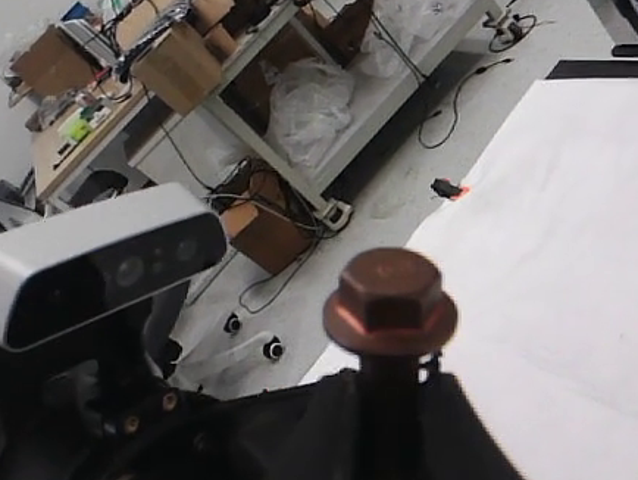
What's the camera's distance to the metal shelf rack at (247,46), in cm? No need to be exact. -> about 242 centimeters
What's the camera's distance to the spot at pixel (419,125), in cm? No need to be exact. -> about 274 centimeters
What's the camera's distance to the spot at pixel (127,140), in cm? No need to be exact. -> about 314 centimeters
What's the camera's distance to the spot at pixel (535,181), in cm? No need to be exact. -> about 70 centimeters
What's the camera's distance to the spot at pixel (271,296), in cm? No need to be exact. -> about 270 centimeters
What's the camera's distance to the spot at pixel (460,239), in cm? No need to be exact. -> about 73 centimeters
